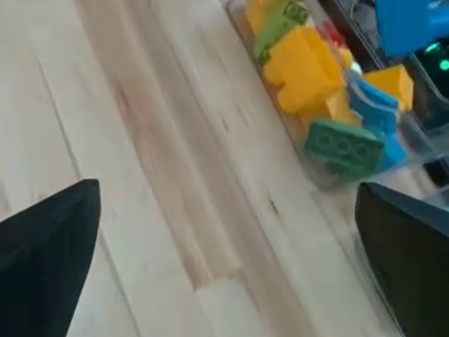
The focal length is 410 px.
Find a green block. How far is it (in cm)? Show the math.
Pixel: (339, 143)
Edge pixels: (307, 139), (381, 158)
Apparent size = √((381 − 307)² + (158 − 139)²) = 76 px
True size ≈ 6.3 cm
Distance from the camera = focal length × true size / apparent size = 410 × 6.3 / 76 = 34.0 cm
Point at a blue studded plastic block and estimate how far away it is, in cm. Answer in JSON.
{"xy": [416, 22], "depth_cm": 34.3}
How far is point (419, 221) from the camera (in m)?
0.081
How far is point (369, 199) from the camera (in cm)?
10.0
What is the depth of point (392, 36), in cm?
35.3
